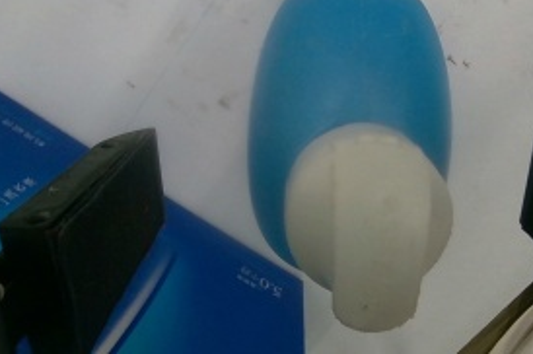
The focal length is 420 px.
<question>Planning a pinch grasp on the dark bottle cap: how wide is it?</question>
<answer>Not found.</answer>
